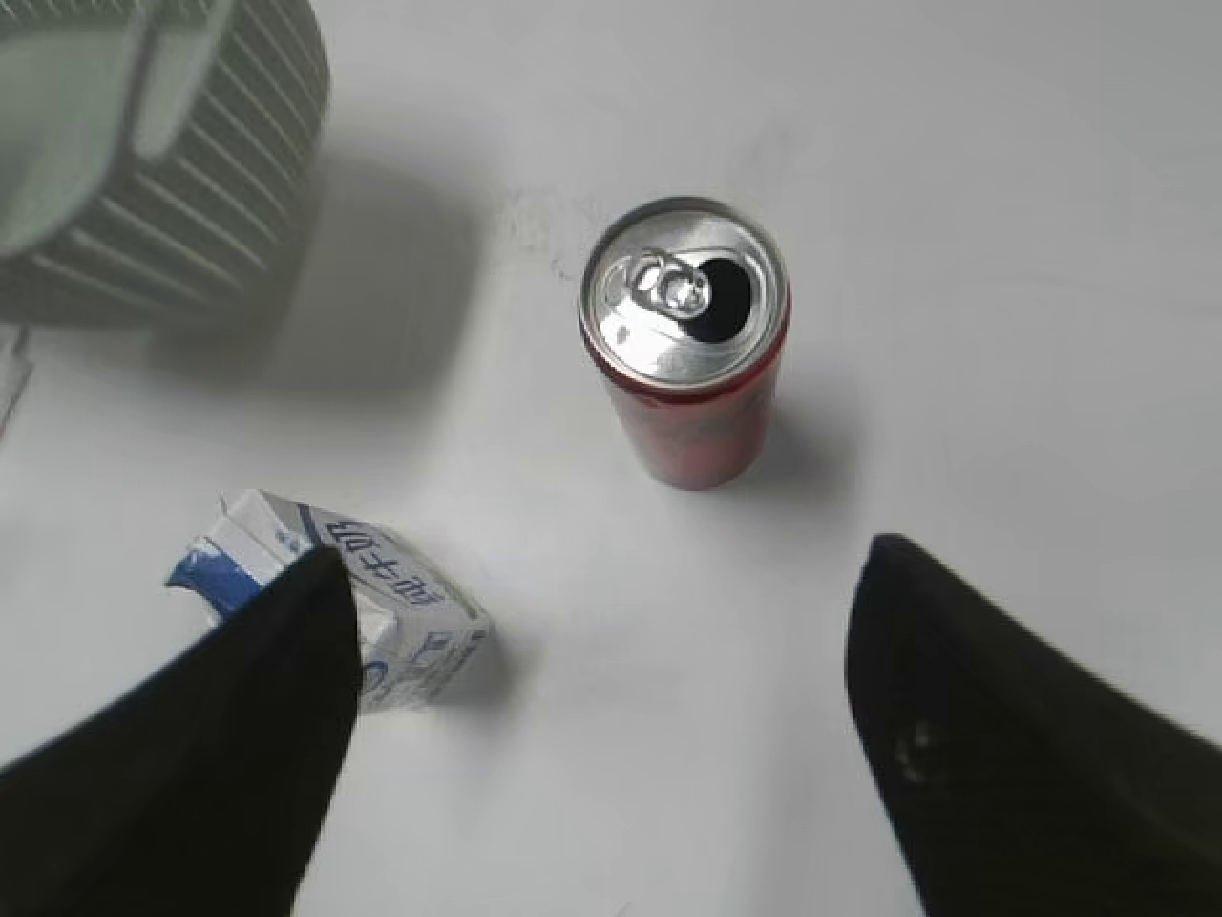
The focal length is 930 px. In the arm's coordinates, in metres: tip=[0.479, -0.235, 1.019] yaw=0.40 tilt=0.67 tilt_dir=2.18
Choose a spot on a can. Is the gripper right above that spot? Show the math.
Can: at (690, 344)
Going straight down, the gripper lands at: (698, 630)
Error right in the image ≈ 0.006 m
Error up in the image ≈ 0.069 m
Image right, in the arm's axes = (cos(yaw), sin(yaw)) = (cos(0.40), sin(0.40)) = (0.921, 0.389)
Image up, in the arm's axes = (-sin(yaw), cos(yaw)) = (-0.389, 0.921)
Move = error right × image right + error up × image up = 0.006 × (0.921, 0.389) + 0.069 × (-0.389, 0.921) = (-0.021, 0.066) m
Goal = tip + move = (0.479, -0.235) + (-0.021, 0.066) = (0.458, -0.169) m
Distance to move = √((-0.021)² + 0.066²) = 0.069 m
Lined up (within 0.02 m)? 0.069 ≥ 0.02, so no
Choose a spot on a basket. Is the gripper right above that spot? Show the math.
Basket: at (155, 136)
Going straight down, the gripper lands at: (698, 630)
Error right in the image ≈ -0.152 m
Error up in the image ≈ 0.144 m
Image right, in the arm's axes = (cos(yaw), sin(yaw)) = (cos(0.40), sin(0.40)) = (0.921, 0.389)
Image up, in the arm's axes = (-sin(yaw), cos(yaw)) = (-0.389, 0.921)
Move = error right × image right + error up × image up = -0.152 × (0.921, 0.389) + 0.144 × (-0.389, 0.921) = (-0.196, 0.073) m
Goal = tip + move = (0.479, -0.235) + (-0.196, 0.073) = (0.283, -0.162) m
Distance to move = √((-0.196)² + 0.073²) = 0.209 m
Lined up (within 0.02 m)? 0.209 ≥ 0.02, so no
